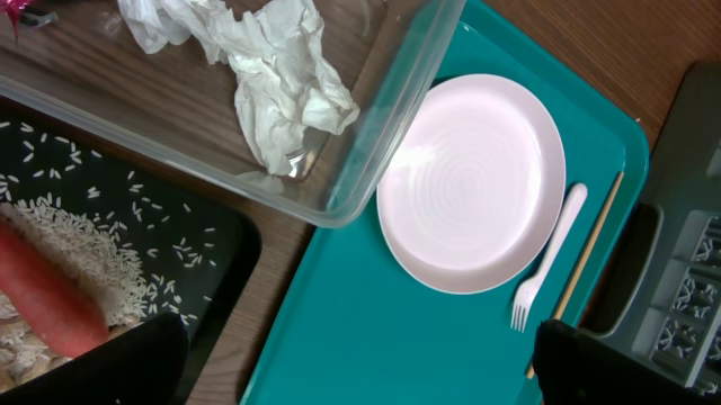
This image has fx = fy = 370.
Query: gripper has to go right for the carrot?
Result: no
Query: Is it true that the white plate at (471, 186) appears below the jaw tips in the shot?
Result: No.
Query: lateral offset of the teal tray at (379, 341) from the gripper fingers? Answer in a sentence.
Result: To be in line with the teal tray, the fingertips should slide 1.6 centimeters right.
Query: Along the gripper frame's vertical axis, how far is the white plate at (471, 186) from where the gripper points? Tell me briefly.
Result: Go 5.8 centimeters down.
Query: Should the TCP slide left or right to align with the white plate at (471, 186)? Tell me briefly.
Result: The white plate is positioned to the gripper's right.
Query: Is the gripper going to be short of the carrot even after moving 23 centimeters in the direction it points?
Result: no
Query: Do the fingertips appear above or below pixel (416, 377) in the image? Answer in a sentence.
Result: The fingertips appear above pixel (416, 377) in the image.
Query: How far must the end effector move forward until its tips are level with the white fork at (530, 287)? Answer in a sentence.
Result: The approach-axis offset between the TCP and the white fork is 21.9 centimeters.
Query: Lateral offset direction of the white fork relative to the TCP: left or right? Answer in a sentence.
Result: For alignment with the white fork, the direction of travel is right.
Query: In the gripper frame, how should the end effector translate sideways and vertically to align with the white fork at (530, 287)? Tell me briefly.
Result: Go 16.8 centimeters right and 16.3 centimeters down.
